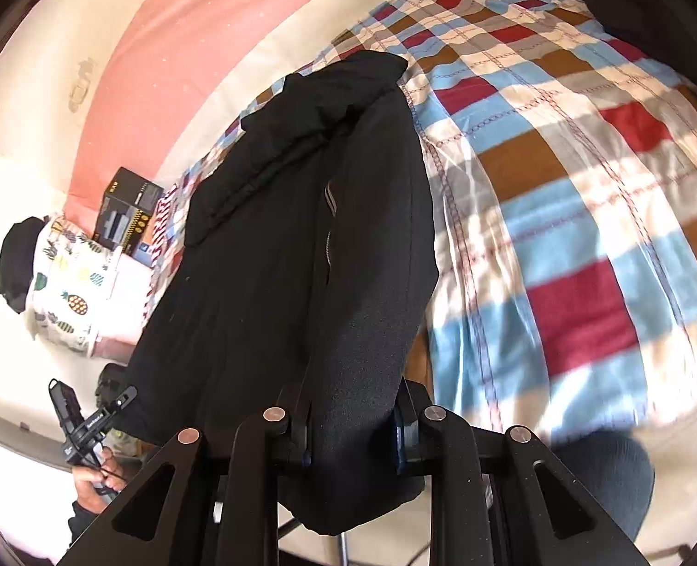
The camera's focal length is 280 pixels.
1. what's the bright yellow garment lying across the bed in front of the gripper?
the garment in front of the gripper is black, not yellow.
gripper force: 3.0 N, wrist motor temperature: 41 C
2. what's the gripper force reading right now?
3.0 N
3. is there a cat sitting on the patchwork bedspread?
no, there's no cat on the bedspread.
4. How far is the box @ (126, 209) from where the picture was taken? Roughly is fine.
The box @ (126, 209) is at a depth of 90 cm.
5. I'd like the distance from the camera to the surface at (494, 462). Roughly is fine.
Measured from the camera, the surface at (494, 462) is 6 cm away.
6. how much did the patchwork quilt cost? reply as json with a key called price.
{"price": "can't tell from the photo"}
